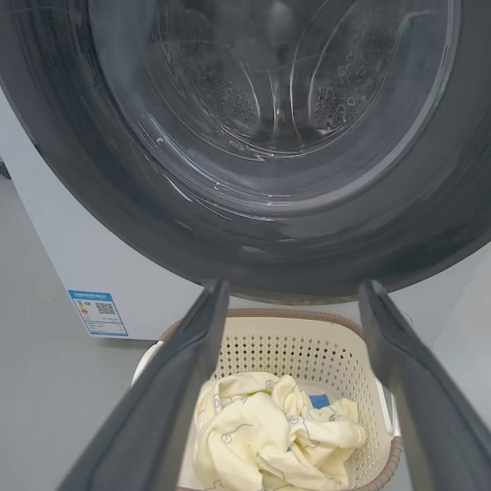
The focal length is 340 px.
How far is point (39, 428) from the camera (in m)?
0.469
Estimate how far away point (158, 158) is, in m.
0.365
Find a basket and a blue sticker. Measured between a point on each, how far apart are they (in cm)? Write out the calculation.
Basket: at (303, 344), depth ≈ 49.9 cm
Blue sticker: at (93, 303), depth ≈ 50.9 cm
Offset across the image ≈ 32.6 cm
Depth offset = 50.9 - 49.9 = 1.0 cm
Distance = √(offset across the image² + depth offset²) = √(32.6² + 1.0²) = 32.6 cm
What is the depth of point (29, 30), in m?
0.274
